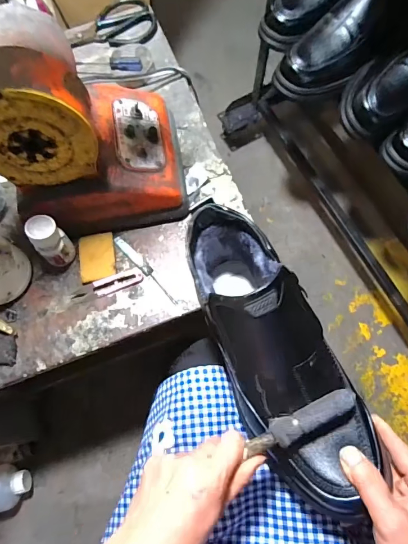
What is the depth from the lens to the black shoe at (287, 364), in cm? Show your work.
Opposite edges: (198, 207), (365, 521)
Actual size across the view ≈ 32.7 cm
Apparent size = √((365 - 198)² + (521 - 207)²) = 356 px
Focal length ≈ 360 px
Depth = focal length × actual size / apparent size = 360 × 32.7 / 356 = 33.1 cm
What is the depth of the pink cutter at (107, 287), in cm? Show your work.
Opposite edges: (69, 300), (143, 273)
Actual size across the view ≈ 11.2 cm
Apparent size = √((143 - 69)² + (300 - 273)²) = 79 px
Depth = focal length × actual size / apparent size = 360 × 11.2 / 79 = 51.0 cm
